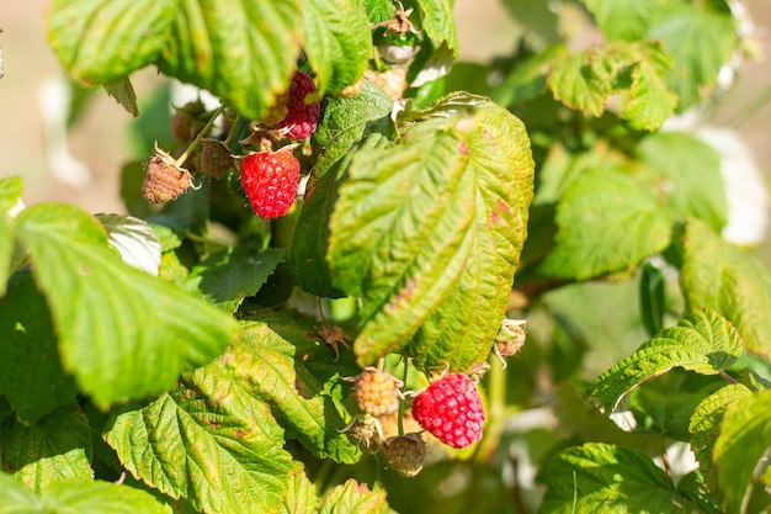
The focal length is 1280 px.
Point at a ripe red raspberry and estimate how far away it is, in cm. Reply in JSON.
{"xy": [451, 411], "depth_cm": 36.9}
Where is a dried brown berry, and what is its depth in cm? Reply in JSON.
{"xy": [164, 179], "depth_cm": 37.8}
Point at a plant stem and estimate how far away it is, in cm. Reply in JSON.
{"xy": [198, 137], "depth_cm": 38.1}
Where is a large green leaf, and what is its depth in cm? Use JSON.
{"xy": [435, 232], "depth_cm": 33.9}
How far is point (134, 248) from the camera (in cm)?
39.6
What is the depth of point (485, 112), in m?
0.367
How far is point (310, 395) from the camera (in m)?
0.386
